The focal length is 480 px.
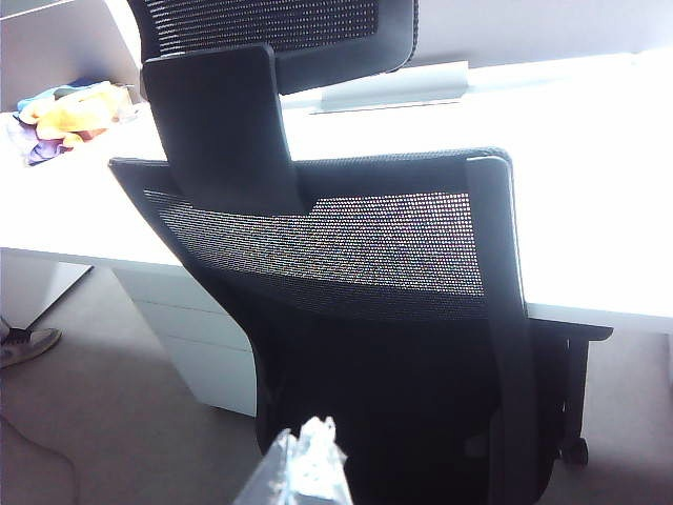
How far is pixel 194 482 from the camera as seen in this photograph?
4.312 ft

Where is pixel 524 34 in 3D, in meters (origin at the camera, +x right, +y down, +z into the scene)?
(0.379, -0.453, 1.004)

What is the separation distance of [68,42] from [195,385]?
1132mm

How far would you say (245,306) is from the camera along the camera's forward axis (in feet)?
2.339

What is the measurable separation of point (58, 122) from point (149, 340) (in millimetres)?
846

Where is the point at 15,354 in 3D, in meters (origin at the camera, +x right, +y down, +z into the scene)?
(-1.324, 0.417, 1.939)

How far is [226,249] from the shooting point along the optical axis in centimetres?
58.4

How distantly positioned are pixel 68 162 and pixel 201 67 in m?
1.157

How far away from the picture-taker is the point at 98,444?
1.496m

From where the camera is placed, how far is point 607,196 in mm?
649

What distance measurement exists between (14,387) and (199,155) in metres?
1.894

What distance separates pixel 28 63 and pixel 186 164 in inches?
63.00

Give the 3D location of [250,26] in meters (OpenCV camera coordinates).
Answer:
(-0.077, -0.188, 0.403)

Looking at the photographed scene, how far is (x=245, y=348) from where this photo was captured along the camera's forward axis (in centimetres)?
115.6

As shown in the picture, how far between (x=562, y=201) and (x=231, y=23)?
48.8 cm

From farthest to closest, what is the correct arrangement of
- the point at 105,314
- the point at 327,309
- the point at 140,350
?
the point at 105,314, the point at 140,350, the point at 327,309

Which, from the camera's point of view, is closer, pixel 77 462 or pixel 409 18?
pixel 409 18

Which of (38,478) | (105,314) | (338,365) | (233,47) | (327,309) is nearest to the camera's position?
(233,47)

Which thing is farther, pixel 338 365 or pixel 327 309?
pixel 338 365

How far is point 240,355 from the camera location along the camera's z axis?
1186 mm

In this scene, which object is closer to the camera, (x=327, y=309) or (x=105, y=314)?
(x=327, y=309)

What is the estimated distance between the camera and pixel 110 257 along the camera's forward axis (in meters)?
0.831

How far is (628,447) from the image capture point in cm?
114.9
